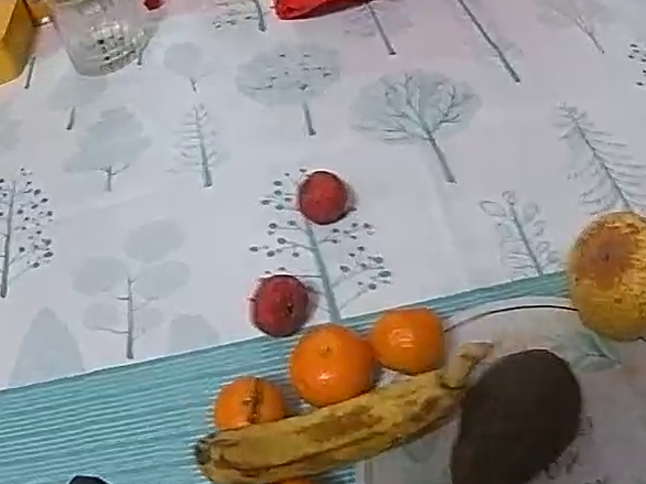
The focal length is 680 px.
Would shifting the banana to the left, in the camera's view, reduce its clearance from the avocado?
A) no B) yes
A)
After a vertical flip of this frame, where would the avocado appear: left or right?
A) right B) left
A)
